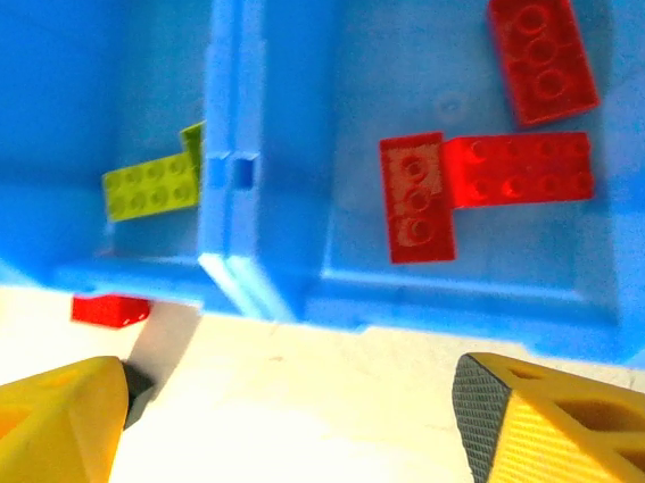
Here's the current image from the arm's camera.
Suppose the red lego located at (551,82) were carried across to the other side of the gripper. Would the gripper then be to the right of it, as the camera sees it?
yes

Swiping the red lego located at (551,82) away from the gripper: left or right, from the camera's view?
right

